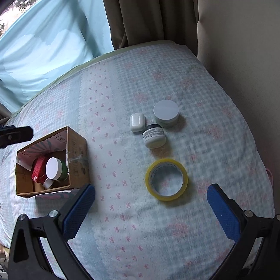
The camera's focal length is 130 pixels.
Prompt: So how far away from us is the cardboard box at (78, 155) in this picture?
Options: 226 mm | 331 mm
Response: 331 mm

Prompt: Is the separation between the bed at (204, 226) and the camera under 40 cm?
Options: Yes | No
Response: Yes

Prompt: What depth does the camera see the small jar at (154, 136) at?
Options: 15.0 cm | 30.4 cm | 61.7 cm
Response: 30.4 cm

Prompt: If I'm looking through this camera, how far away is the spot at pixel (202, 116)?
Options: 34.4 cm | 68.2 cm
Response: 34.4 cm

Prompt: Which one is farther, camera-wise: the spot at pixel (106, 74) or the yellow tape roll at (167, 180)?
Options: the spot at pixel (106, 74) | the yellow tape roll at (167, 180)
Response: the spot at pixel (106, 74)

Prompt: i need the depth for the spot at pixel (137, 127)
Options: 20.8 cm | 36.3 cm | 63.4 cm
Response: 36.3 cm

